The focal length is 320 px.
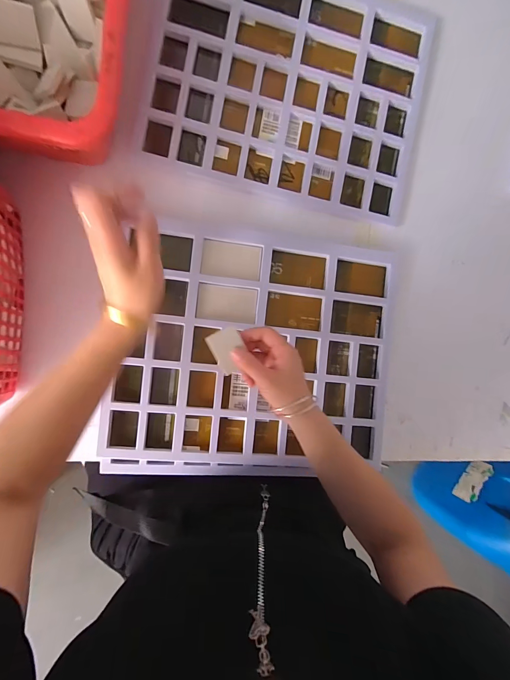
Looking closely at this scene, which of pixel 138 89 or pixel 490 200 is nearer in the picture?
pixel 138 89

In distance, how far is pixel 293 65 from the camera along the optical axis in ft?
1.722

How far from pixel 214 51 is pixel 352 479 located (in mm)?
640

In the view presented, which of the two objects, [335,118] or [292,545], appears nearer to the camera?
[292,545]

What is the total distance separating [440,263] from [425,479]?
84.5cm

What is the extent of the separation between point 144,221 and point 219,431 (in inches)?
11.93

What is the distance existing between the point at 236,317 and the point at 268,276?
7.8 centimetres

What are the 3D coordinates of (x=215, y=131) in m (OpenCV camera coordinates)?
(-0.059, -0.314, 0.509)

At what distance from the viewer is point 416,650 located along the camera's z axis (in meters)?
0.301

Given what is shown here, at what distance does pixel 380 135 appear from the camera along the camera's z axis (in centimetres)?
53.9

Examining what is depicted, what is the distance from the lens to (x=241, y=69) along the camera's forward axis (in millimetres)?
520

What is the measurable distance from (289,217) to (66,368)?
38.9 cm

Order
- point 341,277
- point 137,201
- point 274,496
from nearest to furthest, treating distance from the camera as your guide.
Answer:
1. point 137,201
2. point 274,496
3. point 341,277

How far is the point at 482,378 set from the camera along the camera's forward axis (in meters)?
0.567

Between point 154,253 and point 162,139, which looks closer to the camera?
point 154,253

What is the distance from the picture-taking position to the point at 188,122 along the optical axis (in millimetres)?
508

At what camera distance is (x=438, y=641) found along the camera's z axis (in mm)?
292

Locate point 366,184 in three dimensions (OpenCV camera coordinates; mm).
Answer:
(182, -251, 538)

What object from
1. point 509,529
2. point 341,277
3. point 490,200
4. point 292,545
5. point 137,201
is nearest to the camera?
point 137,201

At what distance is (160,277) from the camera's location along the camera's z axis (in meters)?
0.320

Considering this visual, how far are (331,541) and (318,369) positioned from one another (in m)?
0.235

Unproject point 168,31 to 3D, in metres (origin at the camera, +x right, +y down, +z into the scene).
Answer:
(-0.125, -0.449, 0.503)

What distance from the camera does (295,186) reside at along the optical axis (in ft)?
1.743
